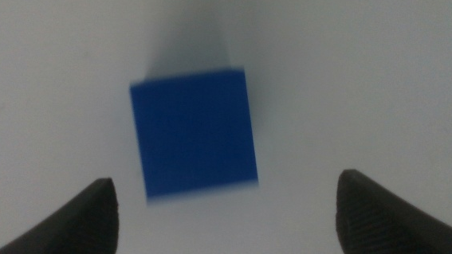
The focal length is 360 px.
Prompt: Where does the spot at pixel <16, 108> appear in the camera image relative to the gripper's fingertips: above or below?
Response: In the camera image, the spot at pixel <16, 108> is above the gripper's fingertips.

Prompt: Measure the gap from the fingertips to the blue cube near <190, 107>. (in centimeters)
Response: That's about 5.8 cm.

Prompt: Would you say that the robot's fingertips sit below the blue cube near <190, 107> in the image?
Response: Yes.

